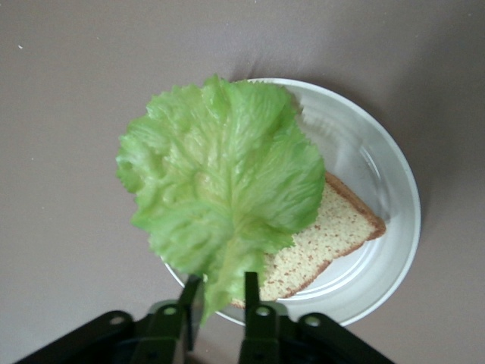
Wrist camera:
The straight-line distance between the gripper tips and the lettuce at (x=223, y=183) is 6.1 cm.
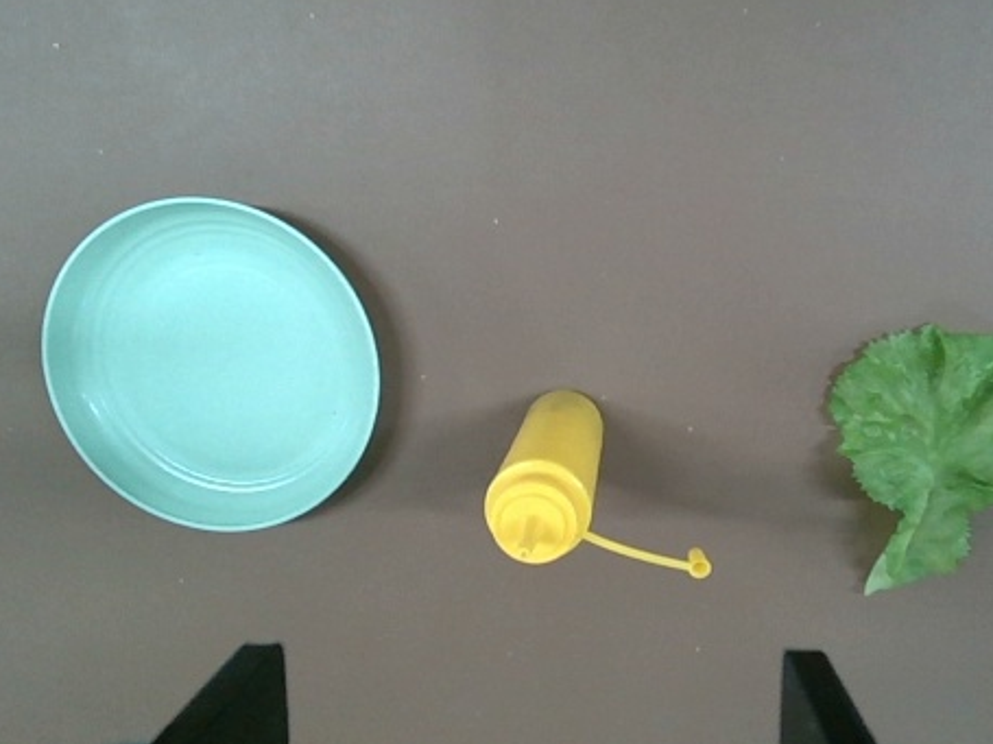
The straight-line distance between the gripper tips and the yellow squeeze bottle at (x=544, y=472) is 20.9 cm.
